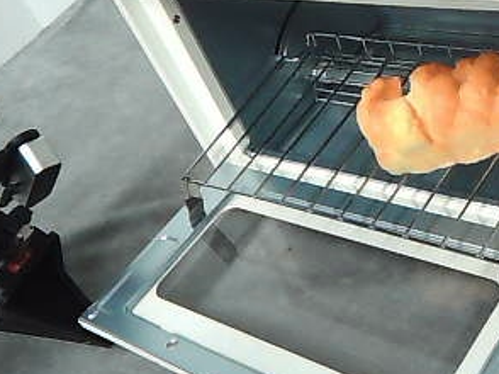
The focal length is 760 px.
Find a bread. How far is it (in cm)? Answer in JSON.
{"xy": [474, 109], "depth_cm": 41.1}
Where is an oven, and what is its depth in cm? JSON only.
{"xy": [372, 308], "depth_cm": 49.9}
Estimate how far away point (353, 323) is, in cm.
49.5
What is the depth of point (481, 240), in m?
0.46
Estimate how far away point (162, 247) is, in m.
0.58
